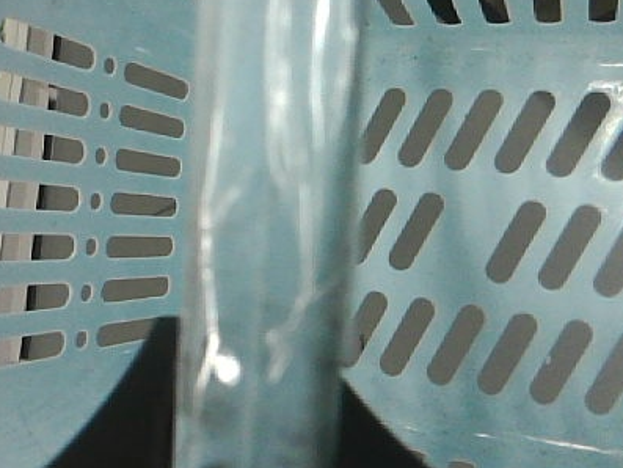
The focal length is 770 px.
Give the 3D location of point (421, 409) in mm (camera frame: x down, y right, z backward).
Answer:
(67, 42, -316)

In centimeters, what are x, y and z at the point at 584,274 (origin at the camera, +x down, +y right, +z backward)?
(1.4, 9.7, -29.6)

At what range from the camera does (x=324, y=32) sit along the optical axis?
0.085 metres

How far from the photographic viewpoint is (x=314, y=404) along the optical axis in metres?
0.086

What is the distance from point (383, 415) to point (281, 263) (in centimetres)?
24.8

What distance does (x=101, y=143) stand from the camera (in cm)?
28.5

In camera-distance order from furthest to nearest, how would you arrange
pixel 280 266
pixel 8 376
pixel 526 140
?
pixel 526 140 → pixel 8 376 → pixel 280 266

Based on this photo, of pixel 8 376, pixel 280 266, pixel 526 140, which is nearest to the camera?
pixel 280 266

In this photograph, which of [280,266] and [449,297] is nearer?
[280,266]

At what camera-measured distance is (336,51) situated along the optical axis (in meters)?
0.086

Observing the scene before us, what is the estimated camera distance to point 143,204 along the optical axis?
323 mm

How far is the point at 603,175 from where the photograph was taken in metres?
0.294

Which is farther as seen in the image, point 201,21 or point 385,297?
point 385,297

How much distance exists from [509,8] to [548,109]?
4.8cm

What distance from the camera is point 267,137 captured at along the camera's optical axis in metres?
0.084

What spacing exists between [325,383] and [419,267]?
234mm

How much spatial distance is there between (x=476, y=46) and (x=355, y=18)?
0.224m

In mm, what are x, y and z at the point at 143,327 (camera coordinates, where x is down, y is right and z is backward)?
(40, -71, -330)

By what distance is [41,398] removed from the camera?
0.255 m

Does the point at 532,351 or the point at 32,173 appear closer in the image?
the point at 32,173

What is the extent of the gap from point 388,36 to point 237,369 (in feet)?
0.807

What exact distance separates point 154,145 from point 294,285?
0.242 m

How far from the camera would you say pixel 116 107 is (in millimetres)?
287
